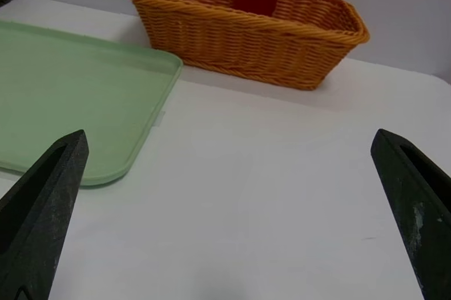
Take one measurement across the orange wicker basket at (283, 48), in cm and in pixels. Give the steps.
True size: about 25.3 cm
Edges: (136, 7), (351, 49)
Apparent size = sqrt((351 - 136)^2 + (49 - 7)^2) = 219 px
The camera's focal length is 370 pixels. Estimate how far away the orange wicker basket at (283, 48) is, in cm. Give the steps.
Distance = focal length * true size / apparent size = 370 * 25.3 / 219 = 42.7 cm
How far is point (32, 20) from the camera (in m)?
0.546
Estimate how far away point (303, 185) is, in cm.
32.5
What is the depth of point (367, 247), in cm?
27.7
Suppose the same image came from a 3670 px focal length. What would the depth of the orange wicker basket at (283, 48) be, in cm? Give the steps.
Distance = focal length * true size / apparent size = 3670 * 25.3 / 219 = 424.0 cm
